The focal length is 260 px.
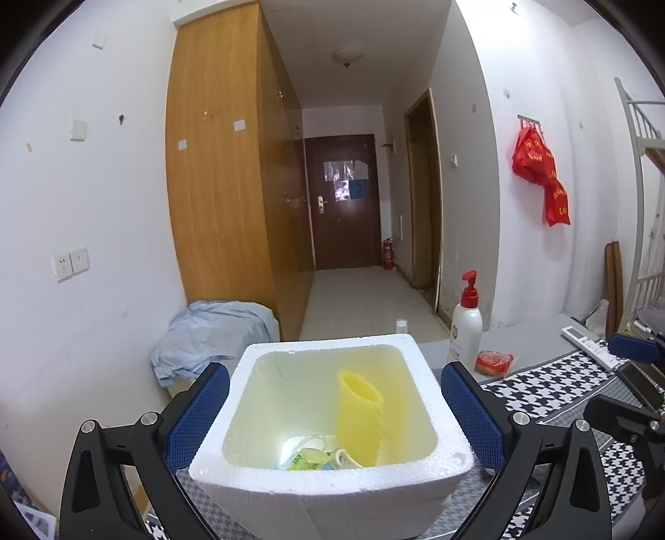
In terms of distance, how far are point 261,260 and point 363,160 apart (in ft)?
9.252

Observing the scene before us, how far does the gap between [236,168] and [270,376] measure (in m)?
1.240

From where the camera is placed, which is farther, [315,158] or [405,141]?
[315,158]

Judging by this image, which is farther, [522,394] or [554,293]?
[554,293]

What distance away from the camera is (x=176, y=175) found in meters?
1.150

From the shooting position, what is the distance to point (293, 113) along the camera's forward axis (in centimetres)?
231.7

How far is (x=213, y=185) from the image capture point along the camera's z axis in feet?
3.892

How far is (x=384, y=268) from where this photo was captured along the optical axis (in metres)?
3.760

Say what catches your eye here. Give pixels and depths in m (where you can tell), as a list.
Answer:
- green packet (310, 459)
- upright yellow foam sleeve (360, 416): 0.228 m
- white foam box (333, 490): 0.108 m

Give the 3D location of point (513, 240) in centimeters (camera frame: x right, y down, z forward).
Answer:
(102.5, -27.8, 119.0)

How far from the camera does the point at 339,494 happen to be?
0.351ft

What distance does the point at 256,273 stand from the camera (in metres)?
1.362

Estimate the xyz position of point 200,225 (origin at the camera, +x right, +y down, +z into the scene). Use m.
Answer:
(-0.748, -0.353, 1.259)

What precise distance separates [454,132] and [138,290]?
2.156 metres

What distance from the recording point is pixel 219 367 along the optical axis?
102mm

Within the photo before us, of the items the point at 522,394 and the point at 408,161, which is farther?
the point at 408,161

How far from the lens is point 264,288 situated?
1.391m

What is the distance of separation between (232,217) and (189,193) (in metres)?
0.311
